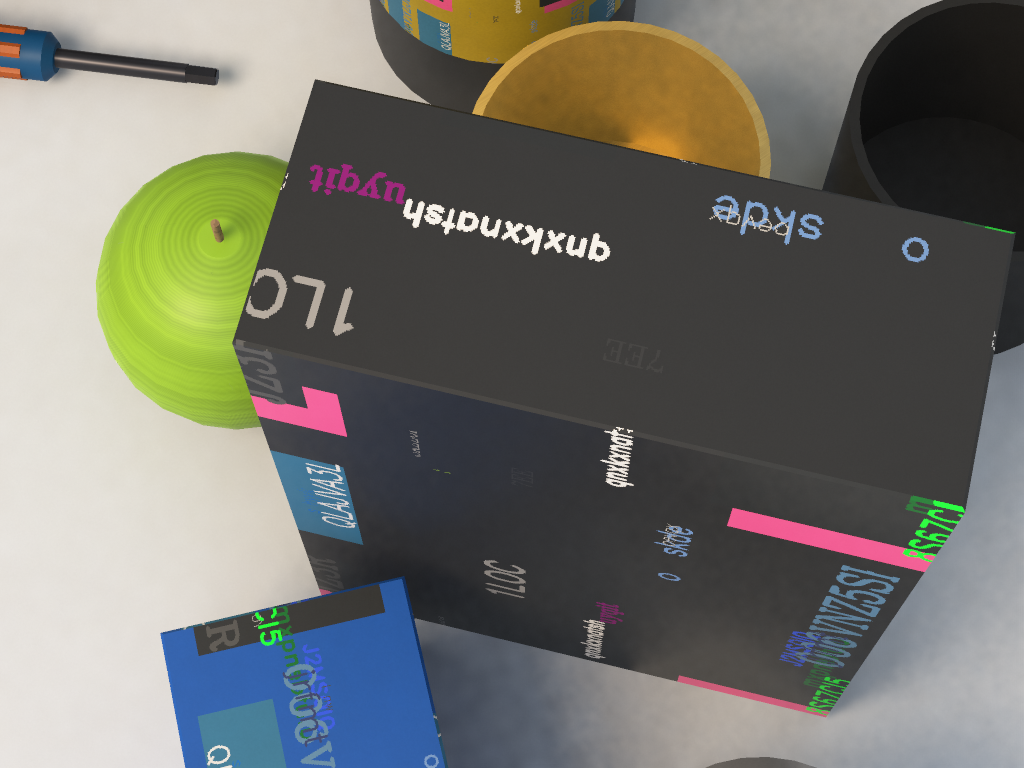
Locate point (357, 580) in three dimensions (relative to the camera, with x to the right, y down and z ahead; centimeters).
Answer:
(-4.4, 5.6, 60.8)

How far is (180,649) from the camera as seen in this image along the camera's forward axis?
55.2cm

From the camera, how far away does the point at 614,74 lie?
25.35 inches

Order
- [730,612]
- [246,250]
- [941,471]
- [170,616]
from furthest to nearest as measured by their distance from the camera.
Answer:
[170,616], [246,250], [730,612], [941,471]

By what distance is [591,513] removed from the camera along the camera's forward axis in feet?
1.611

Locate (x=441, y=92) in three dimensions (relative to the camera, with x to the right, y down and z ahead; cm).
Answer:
(-2.3, -9.4, 68.3)

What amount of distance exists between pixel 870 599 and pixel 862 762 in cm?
13.5

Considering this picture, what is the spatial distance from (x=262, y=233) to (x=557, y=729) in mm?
169

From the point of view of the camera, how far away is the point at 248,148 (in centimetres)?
69.0

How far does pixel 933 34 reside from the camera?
2.076 feet

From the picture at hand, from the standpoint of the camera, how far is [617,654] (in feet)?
2.015

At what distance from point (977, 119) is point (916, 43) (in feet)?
0.205

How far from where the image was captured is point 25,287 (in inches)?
26.50

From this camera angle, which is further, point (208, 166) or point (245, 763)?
point (208, 166)

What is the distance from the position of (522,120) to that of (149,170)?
127 mm

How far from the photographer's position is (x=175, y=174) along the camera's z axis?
24.14 inches
